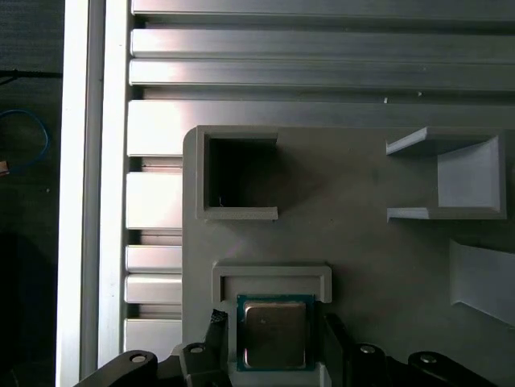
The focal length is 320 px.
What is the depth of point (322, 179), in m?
0.168
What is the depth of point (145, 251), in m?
0.173
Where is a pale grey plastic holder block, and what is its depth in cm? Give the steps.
Location: (469, 155)
Endpoints: (445, 128), (446, 218)
Apparent size = √((446 − 445)² + (218 − 128)²) = 90 px
True size ≈ 3.7 cm
Distance from the camera = focal length × true size / apparent size = 320 × 3.7 / 90 = 13.2 cm
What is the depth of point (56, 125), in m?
1.039
